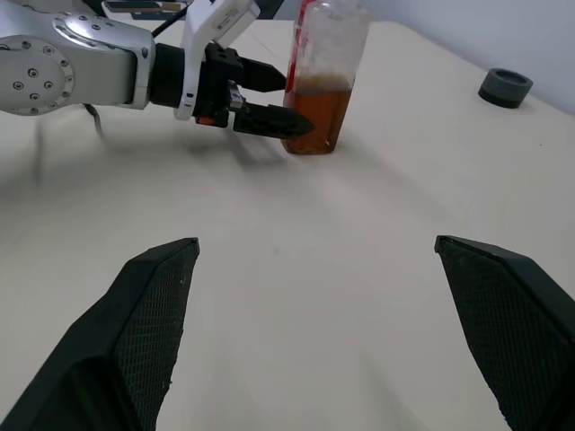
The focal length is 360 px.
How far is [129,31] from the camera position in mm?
269

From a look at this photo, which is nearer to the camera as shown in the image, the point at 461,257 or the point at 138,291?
the point at 138,291

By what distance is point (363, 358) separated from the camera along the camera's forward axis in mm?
204

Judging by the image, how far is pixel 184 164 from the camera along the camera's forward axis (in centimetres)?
31.5

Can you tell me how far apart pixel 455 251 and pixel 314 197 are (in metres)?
0.219

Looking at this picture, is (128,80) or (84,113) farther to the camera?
(84,113)

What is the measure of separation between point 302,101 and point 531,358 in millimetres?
286

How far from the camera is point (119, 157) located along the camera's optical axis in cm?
31.0

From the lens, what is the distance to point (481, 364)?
8.0cm

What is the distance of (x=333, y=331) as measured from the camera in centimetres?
21.5

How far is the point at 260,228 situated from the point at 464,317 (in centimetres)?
19.4

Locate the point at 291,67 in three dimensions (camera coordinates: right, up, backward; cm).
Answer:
(0.8, 12.9, -30.9)

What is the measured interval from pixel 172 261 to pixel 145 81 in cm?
24.2

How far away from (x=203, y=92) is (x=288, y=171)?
0.333 feet

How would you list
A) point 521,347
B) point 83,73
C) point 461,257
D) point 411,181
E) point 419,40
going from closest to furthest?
1. point 521,347
2. point 461,257
3. point 83,73
4. point 411,181
5. point 419,40

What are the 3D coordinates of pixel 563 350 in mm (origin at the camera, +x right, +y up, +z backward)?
(46, -22, -58)

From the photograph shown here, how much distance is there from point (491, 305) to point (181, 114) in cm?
27.8

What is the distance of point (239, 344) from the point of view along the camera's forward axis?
0.200 m

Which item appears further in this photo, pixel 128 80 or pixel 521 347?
pixel 128 80

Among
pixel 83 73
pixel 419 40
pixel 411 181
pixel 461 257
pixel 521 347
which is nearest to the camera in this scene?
pixel 521 347

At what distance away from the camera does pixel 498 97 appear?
1.719 ft

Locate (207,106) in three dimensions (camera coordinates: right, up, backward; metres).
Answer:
(-0.065, 0.094, -0.304)

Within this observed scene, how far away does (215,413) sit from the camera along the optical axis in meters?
0.169
